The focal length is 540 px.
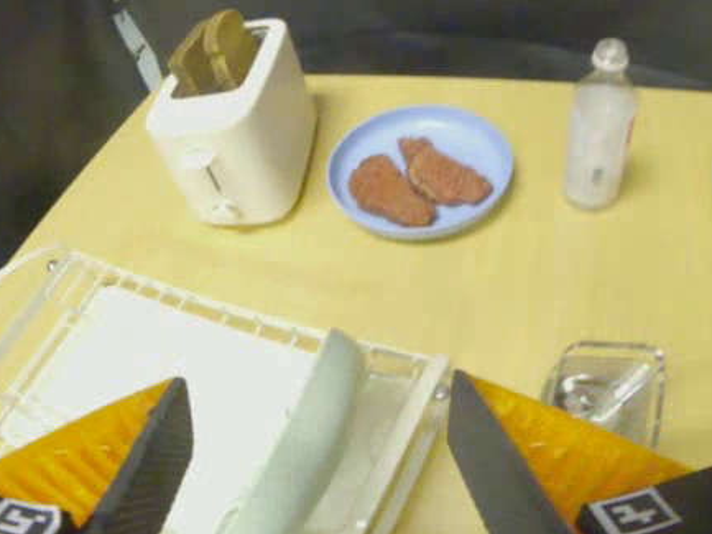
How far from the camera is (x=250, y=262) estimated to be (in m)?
0.562

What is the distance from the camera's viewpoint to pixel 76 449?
0.103m

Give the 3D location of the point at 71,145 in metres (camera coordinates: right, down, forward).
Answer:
(-0.565, -0.257, 0.936)

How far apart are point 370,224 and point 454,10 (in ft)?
1.570

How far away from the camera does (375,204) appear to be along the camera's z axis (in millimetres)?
553

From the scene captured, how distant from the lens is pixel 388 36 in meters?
0.828

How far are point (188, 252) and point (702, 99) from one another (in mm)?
678

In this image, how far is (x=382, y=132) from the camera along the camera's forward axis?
628mm

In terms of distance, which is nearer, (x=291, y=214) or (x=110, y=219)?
(x=291, y=214)

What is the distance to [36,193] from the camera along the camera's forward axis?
0.893m

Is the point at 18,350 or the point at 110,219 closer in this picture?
the point at 18,350

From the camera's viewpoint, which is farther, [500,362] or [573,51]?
[573,51]

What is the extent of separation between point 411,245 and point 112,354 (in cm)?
33.1

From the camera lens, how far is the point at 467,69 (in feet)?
2.738

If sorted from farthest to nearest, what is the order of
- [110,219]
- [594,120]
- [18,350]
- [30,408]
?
[110,219], [18,350], [30,408], [594,120]

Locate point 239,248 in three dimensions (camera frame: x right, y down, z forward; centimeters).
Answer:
(-12.7, -2.1, 57.8)

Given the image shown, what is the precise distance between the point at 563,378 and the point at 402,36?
707 millimetres

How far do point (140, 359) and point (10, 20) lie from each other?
74.0cm

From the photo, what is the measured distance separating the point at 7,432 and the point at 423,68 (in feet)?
2.879

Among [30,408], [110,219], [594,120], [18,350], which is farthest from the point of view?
[110,219]

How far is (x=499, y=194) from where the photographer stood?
513 millimetres

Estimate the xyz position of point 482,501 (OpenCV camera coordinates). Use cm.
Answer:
(3.1, 6.8, 11.9)

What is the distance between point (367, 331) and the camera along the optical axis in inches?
18.85
